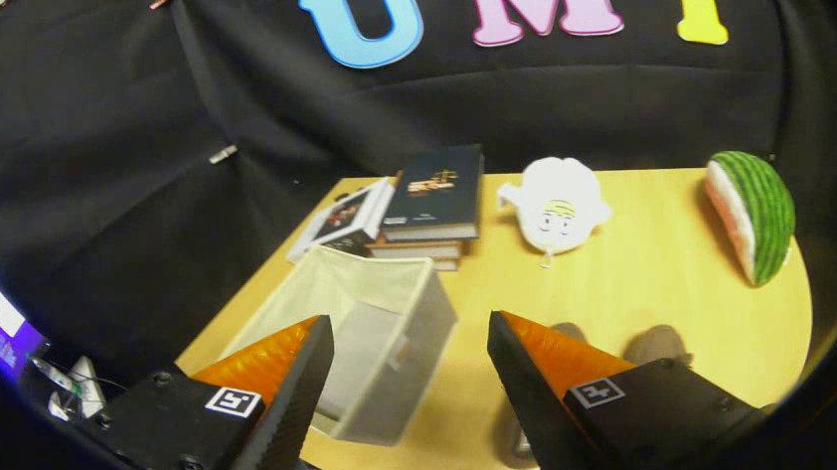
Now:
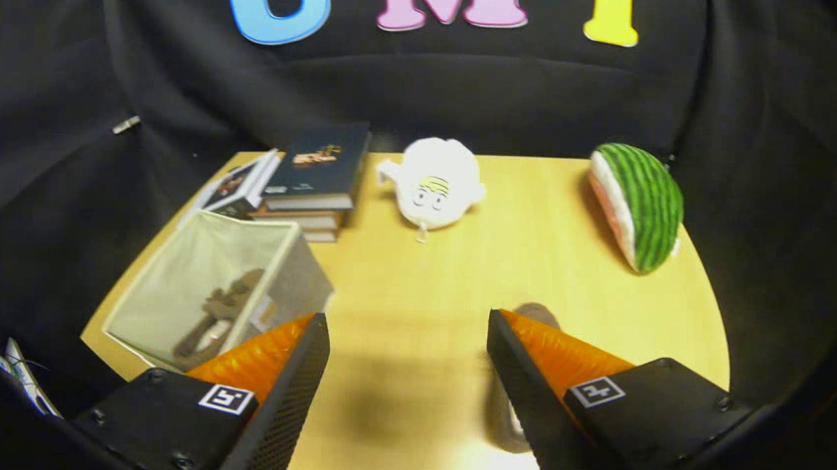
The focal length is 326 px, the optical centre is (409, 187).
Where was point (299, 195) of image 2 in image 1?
[420, 225]
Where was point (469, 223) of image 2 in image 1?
[594, 244]
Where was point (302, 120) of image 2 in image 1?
[410, 145]
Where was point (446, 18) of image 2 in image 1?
[544, 29]
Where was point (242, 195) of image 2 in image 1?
[358, 227]
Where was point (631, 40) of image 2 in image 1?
[722, 37]
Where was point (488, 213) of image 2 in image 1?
[612, 233]
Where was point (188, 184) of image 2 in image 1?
[292, 213]
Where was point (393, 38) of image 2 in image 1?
[492, 54]
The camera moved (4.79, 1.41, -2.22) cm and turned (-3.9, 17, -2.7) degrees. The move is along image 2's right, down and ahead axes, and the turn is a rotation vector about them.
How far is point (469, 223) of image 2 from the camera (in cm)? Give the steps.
Match in image 1: (594, 244)
Lens distortion: too large to triangulate
Depth by eye ≈ 59.1 cm
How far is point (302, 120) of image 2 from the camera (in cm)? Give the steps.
Match in image 1: (410, 145)
Lens distortion: too large to triangulate
Depth by eye ≈ 88.8 cm
